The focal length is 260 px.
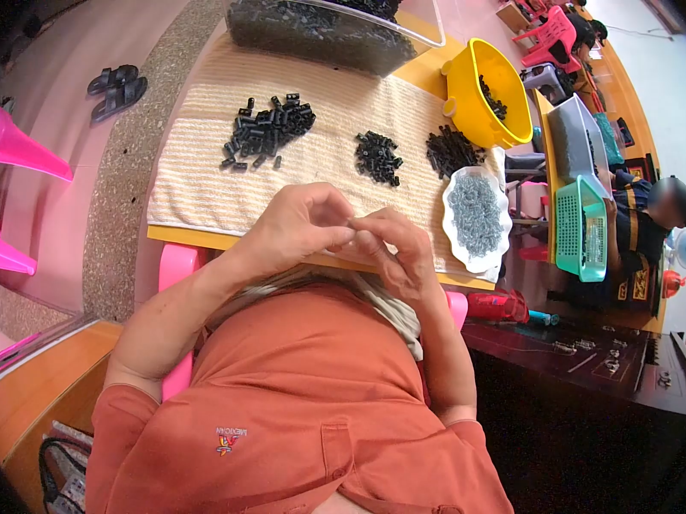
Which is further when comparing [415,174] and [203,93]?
[415,174]

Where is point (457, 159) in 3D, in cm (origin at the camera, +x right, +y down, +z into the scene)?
(19.7, -17.0, 40.3)

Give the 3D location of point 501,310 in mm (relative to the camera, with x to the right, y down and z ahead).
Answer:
(648, 218, 926)

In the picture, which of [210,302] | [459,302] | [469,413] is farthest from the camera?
[459,302]

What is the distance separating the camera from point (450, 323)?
0.314 meters

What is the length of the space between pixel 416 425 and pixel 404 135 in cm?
40.5

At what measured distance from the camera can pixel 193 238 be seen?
0.942ft

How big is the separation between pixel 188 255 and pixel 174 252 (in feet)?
0.067

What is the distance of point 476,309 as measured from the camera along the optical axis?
1024 mm

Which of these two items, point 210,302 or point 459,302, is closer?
point 210,302

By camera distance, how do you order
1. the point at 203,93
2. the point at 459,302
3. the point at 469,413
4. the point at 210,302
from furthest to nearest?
the point at 459,302 → the point at 469,413 → the point at 203,93 → the point at 210,302

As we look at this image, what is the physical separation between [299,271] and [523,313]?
1062mm

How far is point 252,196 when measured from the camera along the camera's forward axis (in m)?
0.311

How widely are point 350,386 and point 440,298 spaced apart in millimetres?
150

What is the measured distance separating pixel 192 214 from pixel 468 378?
1.476ft

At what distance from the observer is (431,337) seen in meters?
0.324

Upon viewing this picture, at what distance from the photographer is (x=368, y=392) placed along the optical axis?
0.251 metres

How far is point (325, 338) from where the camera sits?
26.7cm

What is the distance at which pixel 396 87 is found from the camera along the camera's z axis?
37.5 cm

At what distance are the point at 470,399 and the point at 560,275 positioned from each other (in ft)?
5.708

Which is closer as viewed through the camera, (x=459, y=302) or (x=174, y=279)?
(x=174, y=279)

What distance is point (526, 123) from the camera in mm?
377

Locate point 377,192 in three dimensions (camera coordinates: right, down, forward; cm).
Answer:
(4.9, -9.3, 36.8)
